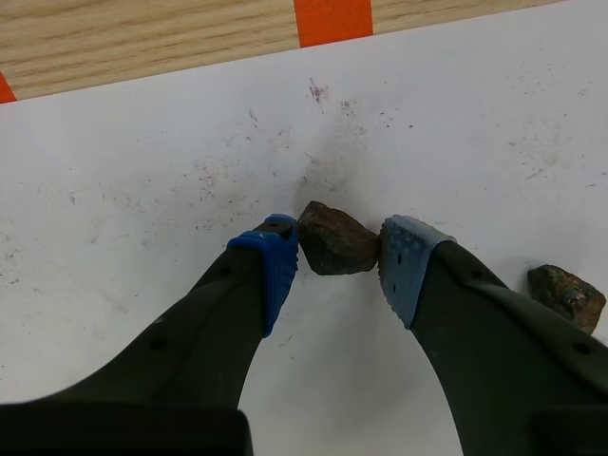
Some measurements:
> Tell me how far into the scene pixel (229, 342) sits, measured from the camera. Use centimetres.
about 9.5 cm
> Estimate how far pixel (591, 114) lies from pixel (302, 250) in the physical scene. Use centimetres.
about 9.9 cm
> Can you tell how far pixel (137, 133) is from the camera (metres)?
about 0.110 m
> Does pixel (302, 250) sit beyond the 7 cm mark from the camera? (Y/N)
Y
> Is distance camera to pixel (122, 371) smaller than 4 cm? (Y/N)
N
